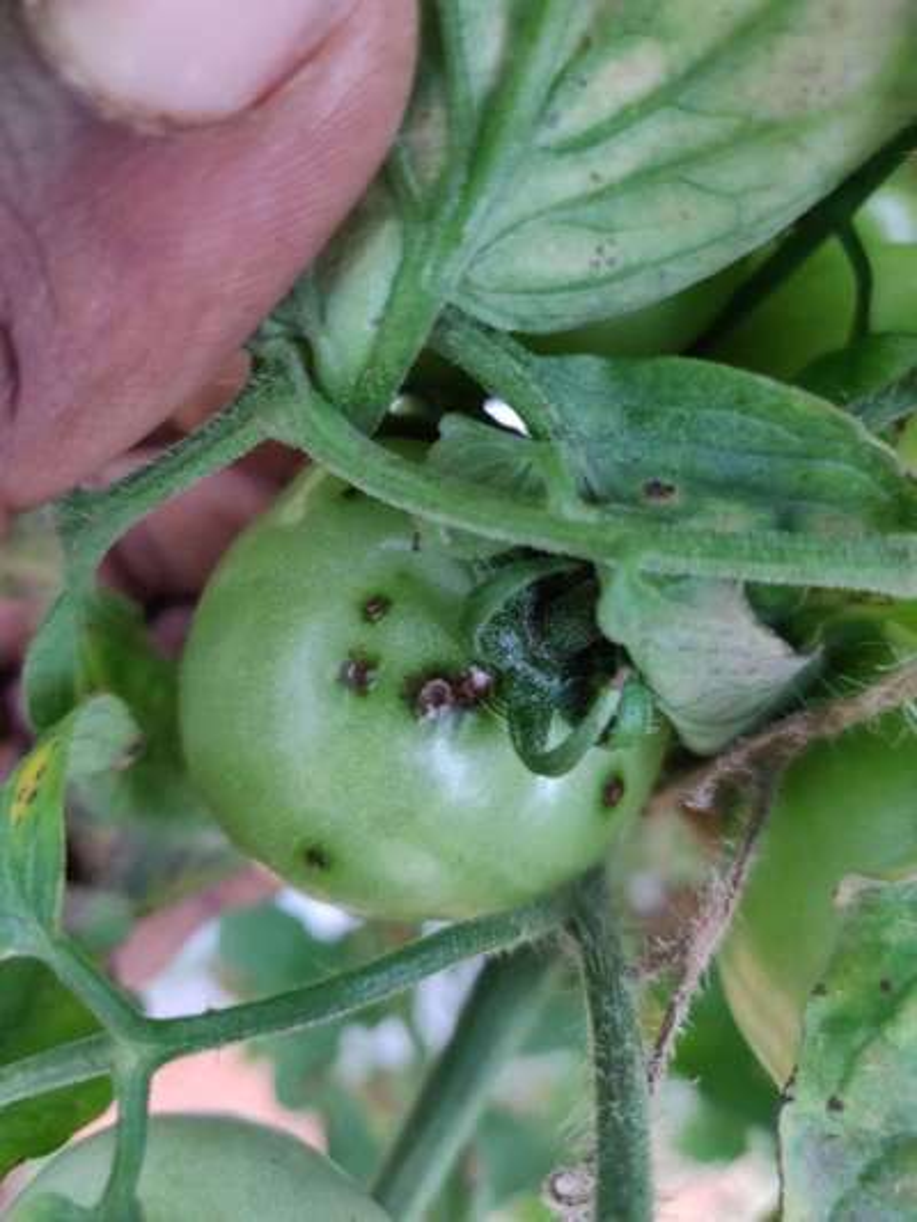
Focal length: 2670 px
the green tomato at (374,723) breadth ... 3.9 centimetres.
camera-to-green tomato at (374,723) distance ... 22.6 centimetres.
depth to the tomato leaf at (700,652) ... 21.2 centimetres.
